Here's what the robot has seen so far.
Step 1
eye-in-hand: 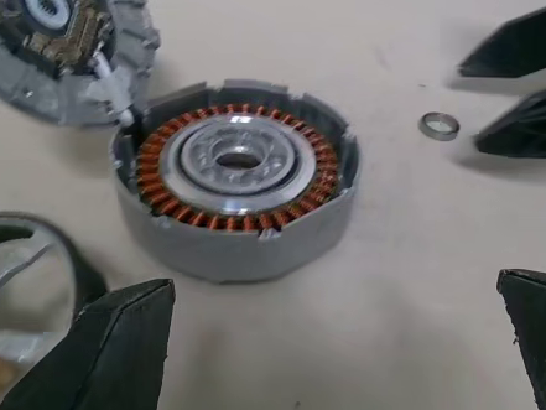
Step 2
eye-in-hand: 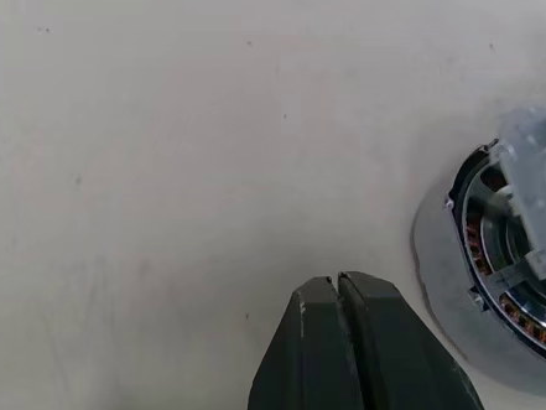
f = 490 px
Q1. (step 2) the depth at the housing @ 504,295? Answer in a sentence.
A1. From the lens, the housing @ 504,295 is about 14.0cm away.

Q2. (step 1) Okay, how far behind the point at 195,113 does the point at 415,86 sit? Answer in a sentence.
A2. From the camera, the point at 415,86 is more distant than the point at 195,113 by 6.3cm.

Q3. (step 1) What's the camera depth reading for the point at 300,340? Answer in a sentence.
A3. The distance between the camera and the point at 300,340 comes out to 15.6cm.

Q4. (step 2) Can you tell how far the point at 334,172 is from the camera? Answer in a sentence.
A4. The estimated depth of the point at 334,172 from the camera is 17.8cm.

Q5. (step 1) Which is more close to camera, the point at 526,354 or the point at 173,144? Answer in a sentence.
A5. Between the point at 526,354 and the point at 173,144, the lens is nearest to the point at 526,354.

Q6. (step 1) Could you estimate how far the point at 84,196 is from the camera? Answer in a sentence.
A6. Seen from the camera, the point at 84,196 lies at a depth of 19.2cm.

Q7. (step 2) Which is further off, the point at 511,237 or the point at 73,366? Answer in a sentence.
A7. Ranking the point at 511,237 and the point at 73,366 by depth, the farther comes out as the point at 511,237.

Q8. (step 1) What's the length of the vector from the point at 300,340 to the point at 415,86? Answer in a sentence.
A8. Measured point to point, the point at 300,340 and the point at 415,86 are 17.3cm apart.

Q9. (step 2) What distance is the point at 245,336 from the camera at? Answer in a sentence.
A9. The point at 245,336 has a depth from the camera of 14.1cm.

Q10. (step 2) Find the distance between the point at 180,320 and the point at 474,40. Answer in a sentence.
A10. The estimated distance from the point at 474,40 to the point at 180,320 is 19.7cm.

